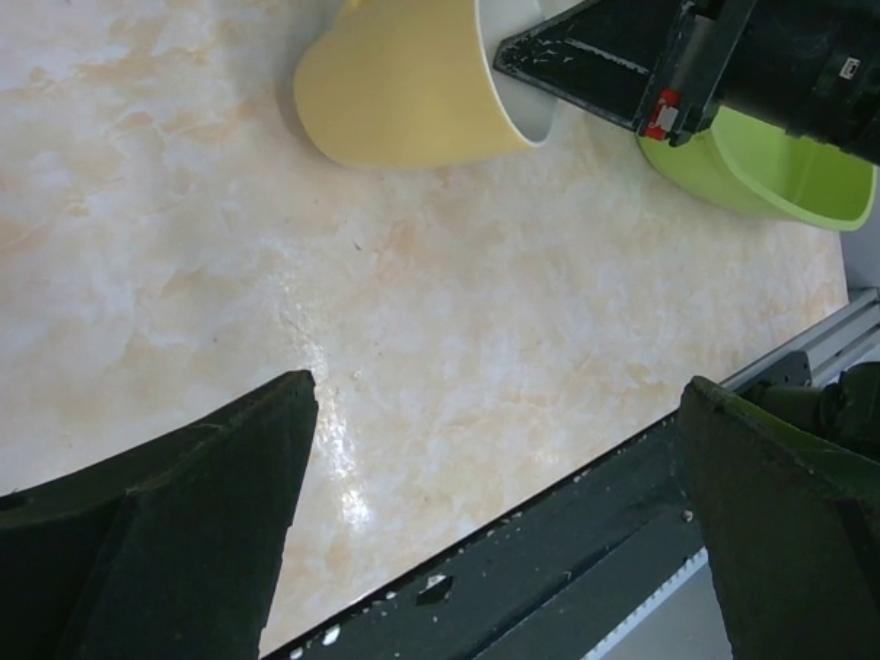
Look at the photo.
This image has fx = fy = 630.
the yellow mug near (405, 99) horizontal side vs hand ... Left
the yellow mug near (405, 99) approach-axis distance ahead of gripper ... 15 cm
